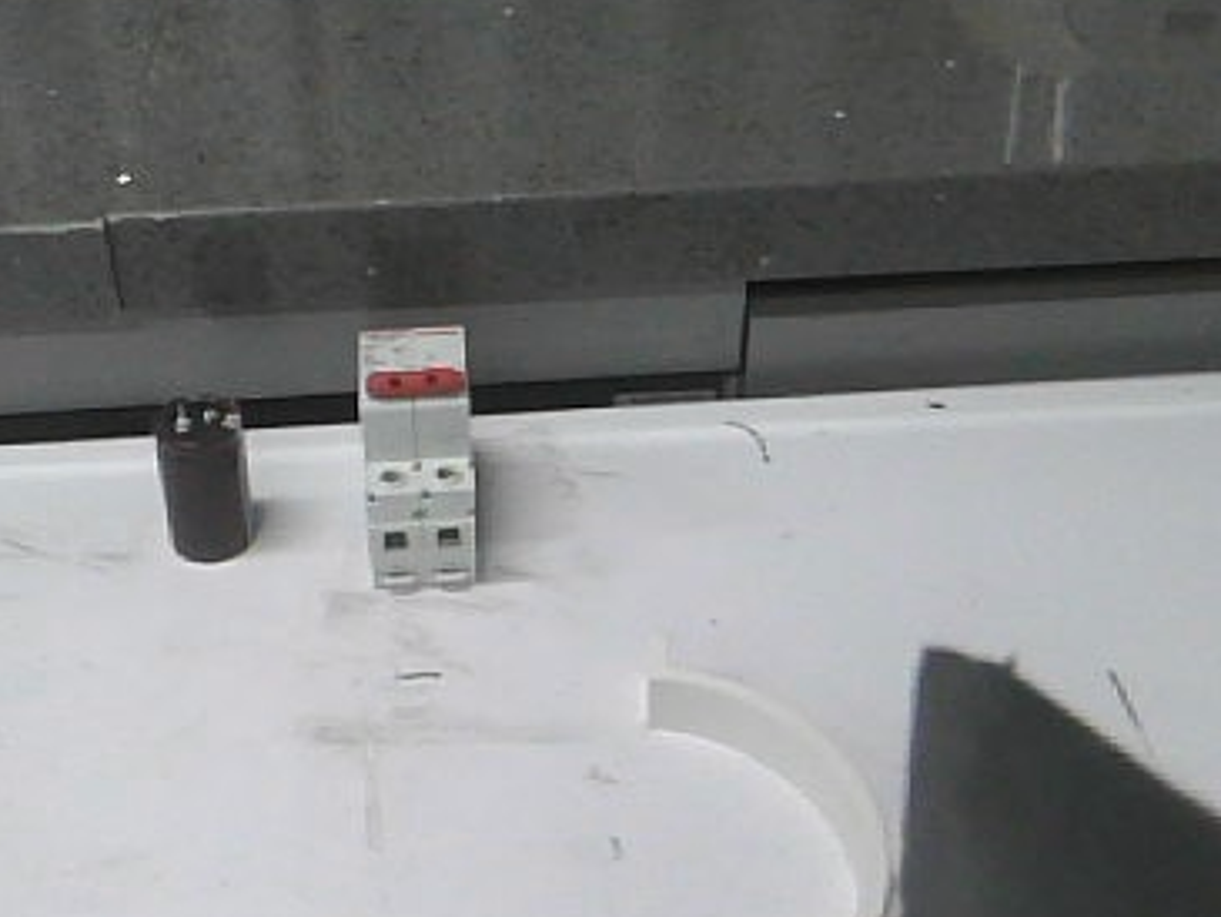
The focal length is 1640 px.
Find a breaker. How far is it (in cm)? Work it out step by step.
Position in the image: (409, 396)
Opposite edges: (410, 328), (424, 586)
Span in the image = sqrt((424 - 410)^2 + (586 - 328)^2) = 258 px
True span: about 8.4 cm
Distance = focal length * true span / span in the image = 1640 * 8.4 / 258 = 53.4 cm
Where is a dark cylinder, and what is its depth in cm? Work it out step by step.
Position in the image: (195, 430)
Opposite edges: (195, 401), (211, 561)
Span in the image = sqrt((211 - 195)^2 + (561 - 401)^2) = 161 px
True span: about 5.7 cm
Distance = focal length * true span / span in the image = 1640 * 5.7 / 161 = 58.1 cm
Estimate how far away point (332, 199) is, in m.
0.57
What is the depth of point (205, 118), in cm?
62.7
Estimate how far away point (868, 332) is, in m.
0.61
